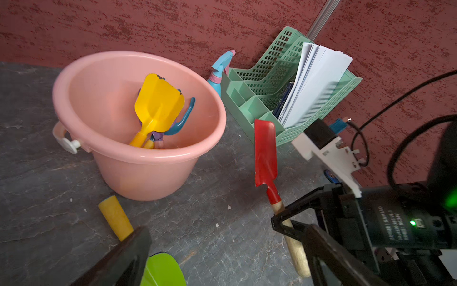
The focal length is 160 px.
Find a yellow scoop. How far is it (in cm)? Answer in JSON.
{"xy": [159, 104], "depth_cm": 28.4}
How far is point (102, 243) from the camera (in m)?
0.251
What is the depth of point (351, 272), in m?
0.061
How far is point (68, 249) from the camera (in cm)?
23.3
